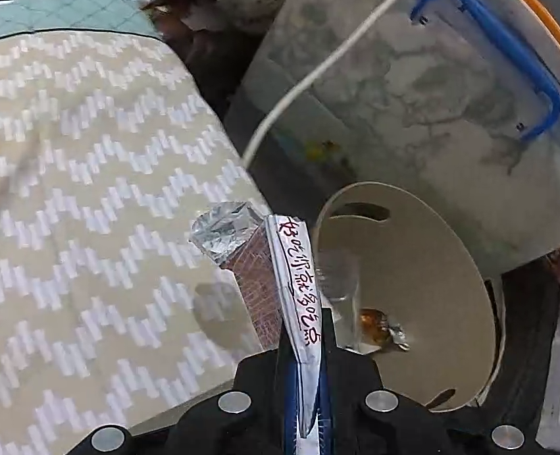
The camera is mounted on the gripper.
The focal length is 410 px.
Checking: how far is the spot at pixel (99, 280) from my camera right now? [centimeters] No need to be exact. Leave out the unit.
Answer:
20
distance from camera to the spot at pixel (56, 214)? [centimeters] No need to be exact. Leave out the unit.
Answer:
20
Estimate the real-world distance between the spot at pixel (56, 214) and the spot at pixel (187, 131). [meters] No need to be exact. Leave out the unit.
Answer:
0.12
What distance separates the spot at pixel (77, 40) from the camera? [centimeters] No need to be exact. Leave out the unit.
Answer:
26
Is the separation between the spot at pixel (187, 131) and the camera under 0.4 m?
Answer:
yep
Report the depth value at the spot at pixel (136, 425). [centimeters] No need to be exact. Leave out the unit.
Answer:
16
